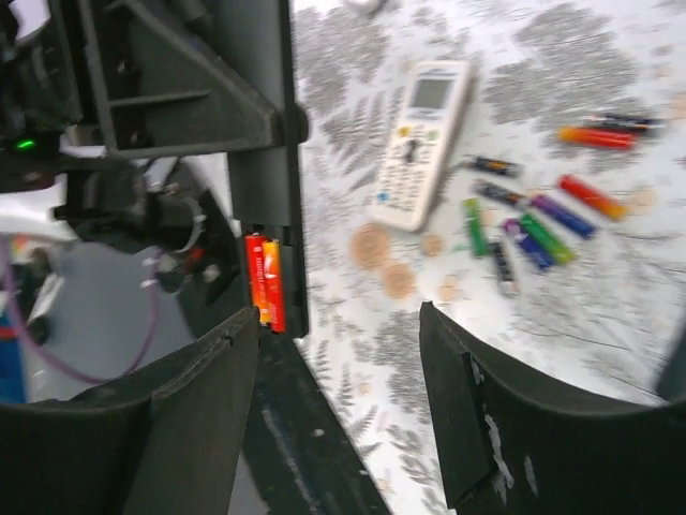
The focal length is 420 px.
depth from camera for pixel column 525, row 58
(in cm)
The camera is 30.1 cm from pixel column 525, row 58.
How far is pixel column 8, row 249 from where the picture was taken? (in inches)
Around 32.8 in.
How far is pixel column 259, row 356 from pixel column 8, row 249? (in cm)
Roughly 72.9 cm in a straight line.
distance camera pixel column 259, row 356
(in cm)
42.1 cm, roughly.
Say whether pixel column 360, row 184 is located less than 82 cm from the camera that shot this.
yes
